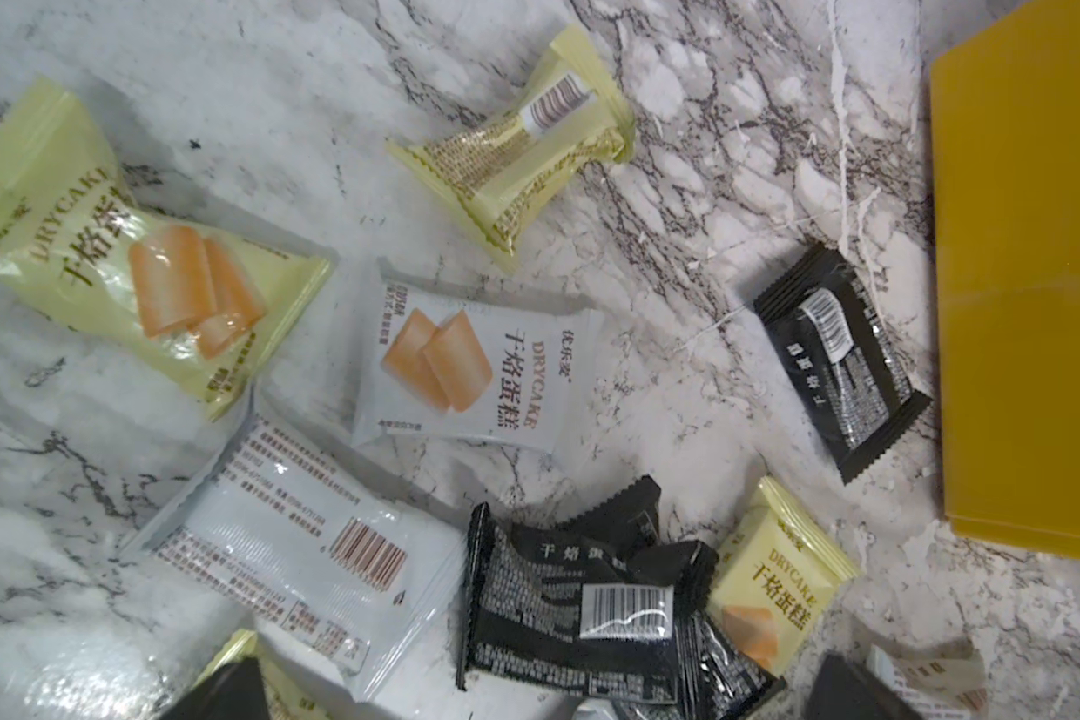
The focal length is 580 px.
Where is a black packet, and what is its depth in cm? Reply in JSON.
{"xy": [839, 359], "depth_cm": 22.5}
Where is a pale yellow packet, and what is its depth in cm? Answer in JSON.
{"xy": [194, 293], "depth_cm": 15.0}
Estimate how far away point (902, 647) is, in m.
0.251
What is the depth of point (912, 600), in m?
0.256
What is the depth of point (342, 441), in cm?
18.4
